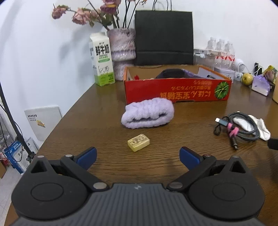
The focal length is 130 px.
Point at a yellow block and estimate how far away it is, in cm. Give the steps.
Pixel: (138, 142)
Edge pixels: (129, 147), (148, 138)
Span in pixels = √((148 − 129)² + (147 − 138)²) = 21 px
Physical span ≈ 3.5 cm
Distance from the camera = focal length × physical span / span in pixels = 130 × 3.5 / 21 = 21.7 cm
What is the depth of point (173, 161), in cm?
18.0
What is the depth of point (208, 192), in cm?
4.9
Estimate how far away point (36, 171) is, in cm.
6.5
